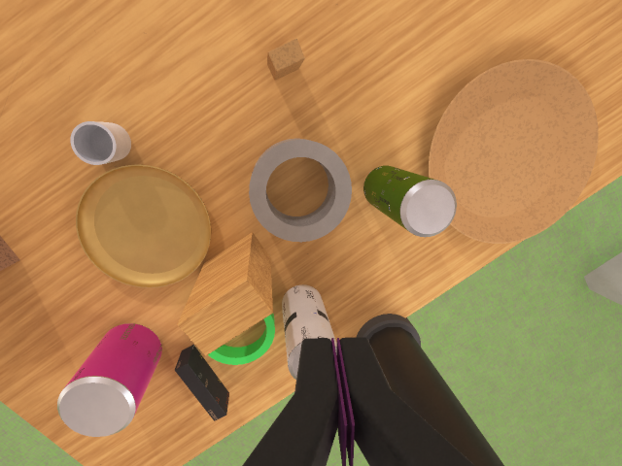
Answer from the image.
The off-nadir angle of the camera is 18 deg.
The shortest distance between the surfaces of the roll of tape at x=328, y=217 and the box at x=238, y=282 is 2.3 cm.
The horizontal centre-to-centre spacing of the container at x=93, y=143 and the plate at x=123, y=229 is 10.1 cm.
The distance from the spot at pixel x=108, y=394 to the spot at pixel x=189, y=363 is 9.7 cm.
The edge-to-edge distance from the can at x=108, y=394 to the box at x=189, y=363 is 2.4 cm.
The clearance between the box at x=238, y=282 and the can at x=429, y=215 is 14.0 cm.
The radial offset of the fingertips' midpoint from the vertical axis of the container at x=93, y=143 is 19.3 cm.
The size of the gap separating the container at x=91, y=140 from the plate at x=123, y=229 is 0.7 cm.
